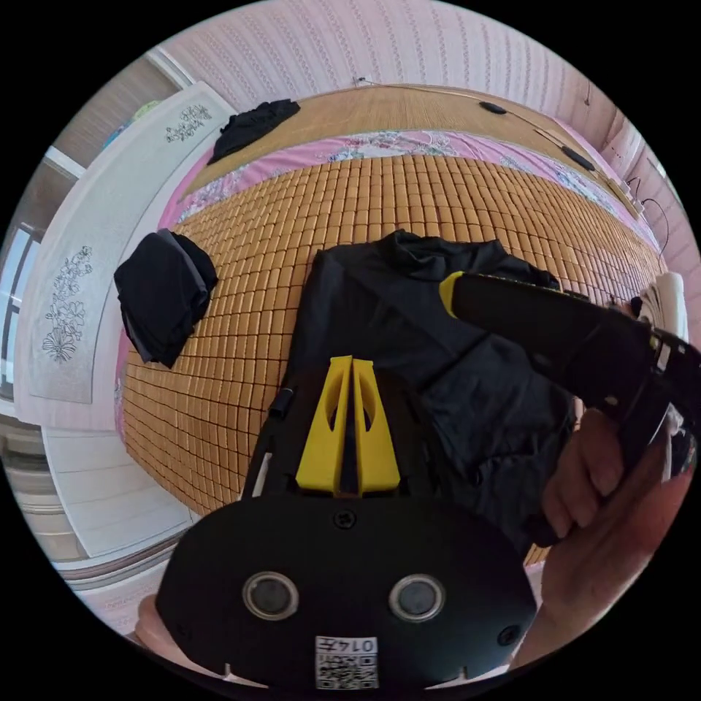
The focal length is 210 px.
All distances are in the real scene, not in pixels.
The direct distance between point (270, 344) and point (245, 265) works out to 20.6 cm.
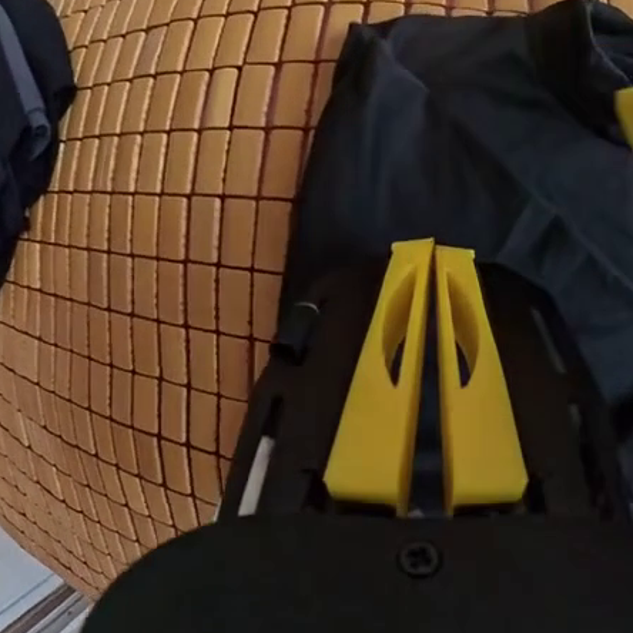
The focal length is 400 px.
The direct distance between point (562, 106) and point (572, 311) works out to 12.3 cm.
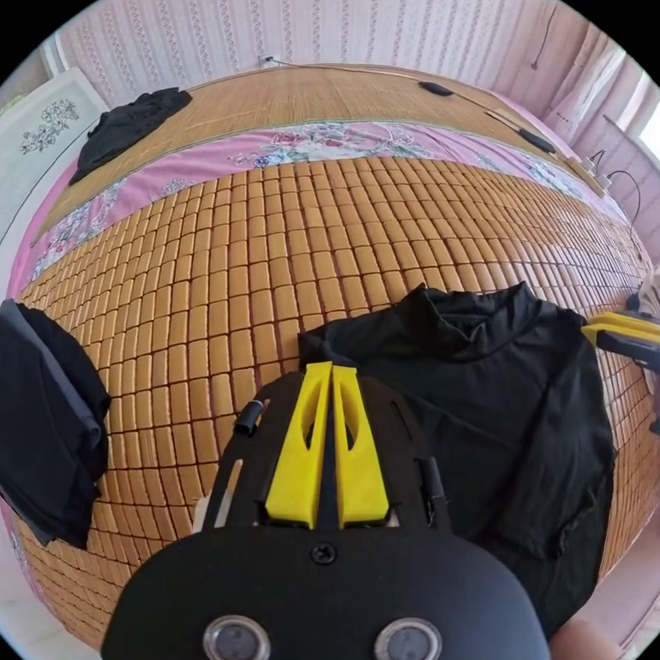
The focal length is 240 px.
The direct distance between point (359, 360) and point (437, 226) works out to 24.7 cm.
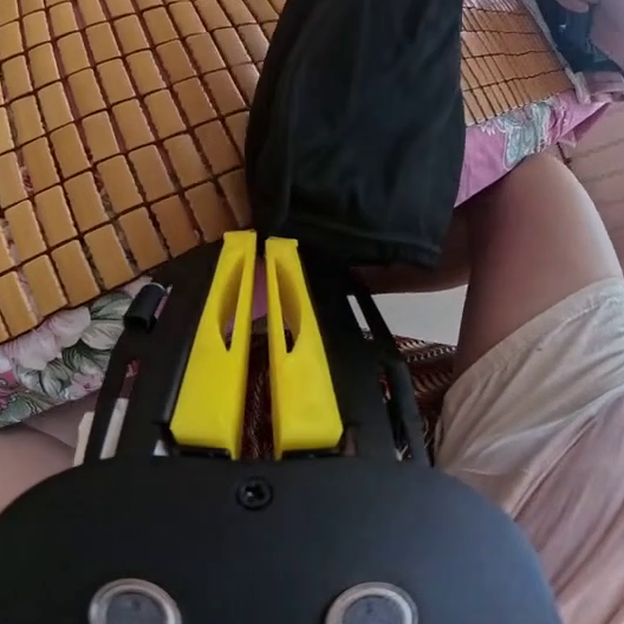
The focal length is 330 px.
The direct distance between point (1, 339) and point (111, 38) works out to 26.7 cm.
